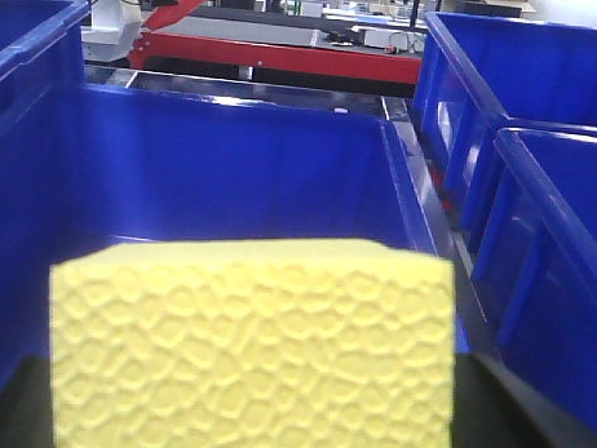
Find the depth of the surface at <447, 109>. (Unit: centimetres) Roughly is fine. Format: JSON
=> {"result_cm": 93}
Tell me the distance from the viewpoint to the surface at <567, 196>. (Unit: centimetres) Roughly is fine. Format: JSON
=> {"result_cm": 68}
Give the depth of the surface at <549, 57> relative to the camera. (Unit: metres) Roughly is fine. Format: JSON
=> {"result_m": 1.12}
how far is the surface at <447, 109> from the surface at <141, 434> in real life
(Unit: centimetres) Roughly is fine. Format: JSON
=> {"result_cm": 89}
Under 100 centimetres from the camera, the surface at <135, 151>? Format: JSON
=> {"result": true}
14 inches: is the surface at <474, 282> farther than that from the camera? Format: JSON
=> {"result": true}
